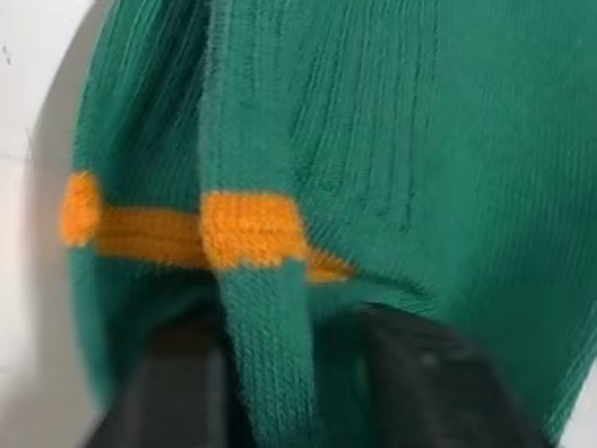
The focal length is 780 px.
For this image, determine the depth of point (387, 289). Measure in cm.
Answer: 11 centimetres
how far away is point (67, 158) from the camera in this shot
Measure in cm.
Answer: 10 centimetres
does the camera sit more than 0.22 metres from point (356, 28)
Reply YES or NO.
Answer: NO
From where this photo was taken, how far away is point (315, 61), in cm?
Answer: 11 centimetres
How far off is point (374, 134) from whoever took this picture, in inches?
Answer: 5 inches
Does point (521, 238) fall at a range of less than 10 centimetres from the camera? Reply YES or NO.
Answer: NO
